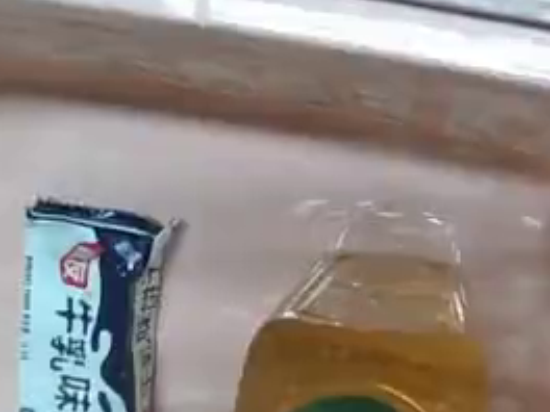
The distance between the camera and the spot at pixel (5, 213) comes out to 29.5 cm.
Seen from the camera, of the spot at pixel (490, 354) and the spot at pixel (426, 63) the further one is the spot at pixel (490, 354).
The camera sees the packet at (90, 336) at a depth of 27.0 cm.
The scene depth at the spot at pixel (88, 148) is 28.6 cm.
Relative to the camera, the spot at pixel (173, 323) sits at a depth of 28.8 cm.
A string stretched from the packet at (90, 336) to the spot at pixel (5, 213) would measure 5.7 cm.
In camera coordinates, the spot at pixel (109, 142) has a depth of 28.5 cm.
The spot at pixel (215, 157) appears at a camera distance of 27.8 cm.
